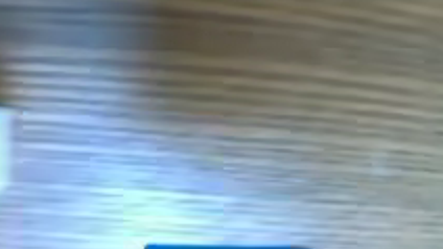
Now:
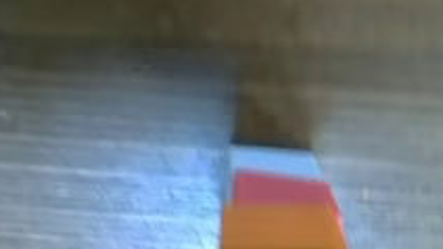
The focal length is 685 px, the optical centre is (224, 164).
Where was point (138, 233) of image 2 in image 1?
out of view
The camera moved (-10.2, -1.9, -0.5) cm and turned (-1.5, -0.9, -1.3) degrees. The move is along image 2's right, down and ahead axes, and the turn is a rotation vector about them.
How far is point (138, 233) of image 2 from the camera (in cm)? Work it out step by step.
Match in image 1: out of view, so can't triangulate
Estimated depth ≈ 21.8 cm
